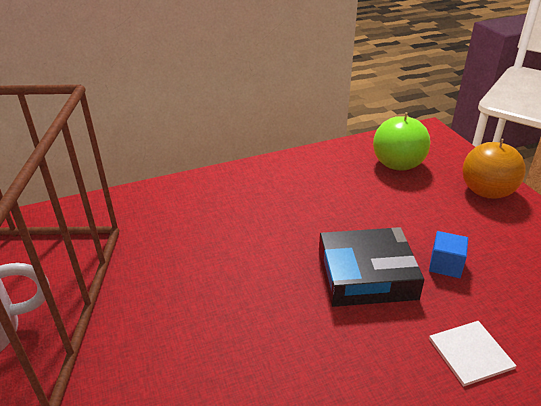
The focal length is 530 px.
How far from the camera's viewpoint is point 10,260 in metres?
0.535

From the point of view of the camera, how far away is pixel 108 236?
22.15 inches

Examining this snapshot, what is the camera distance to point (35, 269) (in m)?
0.372

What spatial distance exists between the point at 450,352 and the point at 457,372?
1.9cm

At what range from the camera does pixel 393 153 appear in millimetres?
623

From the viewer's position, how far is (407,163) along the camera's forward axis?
2.057 feet

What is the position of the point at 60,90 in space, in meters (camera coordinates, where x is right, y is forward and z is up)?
(-0.184, 0.461, 0.099)

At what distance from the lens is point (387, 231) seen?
0.521 metres

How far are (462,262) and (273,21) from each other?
1.826ft

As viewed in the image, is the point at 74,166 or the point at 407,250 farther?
the point at 407,250

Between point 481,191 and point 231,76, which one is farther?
point 231,76

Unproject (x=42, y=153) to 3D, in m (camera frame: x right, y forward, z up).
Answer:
(-0.163, 0.376, 0.036)

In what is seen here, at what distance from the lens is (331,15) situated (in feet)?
2.999

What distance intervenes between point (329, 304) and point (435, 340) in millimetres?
97

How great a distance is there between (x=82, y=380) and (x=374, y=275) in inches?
10.26

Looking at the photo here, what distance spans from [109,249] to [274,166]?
235 mm

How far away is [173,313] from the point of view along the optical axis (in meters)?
0.476

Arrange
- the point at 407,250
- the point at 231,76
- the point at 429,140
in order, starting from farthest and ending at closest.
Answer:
the point at 231,76
the point at 429,140
the point at 407,250

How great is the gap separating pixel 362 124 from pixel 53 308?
92.80 inches

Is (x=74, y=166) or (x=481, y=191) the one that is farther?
(x=481, y=191)

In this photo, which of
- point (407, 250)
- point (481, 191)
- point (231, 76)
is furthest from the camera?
point (231, 76)

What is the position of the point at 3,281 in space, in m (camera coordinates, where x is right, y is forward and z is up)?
(-0.259, 0.511, -0.077)

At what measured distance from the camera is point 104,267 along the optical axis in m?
0.513
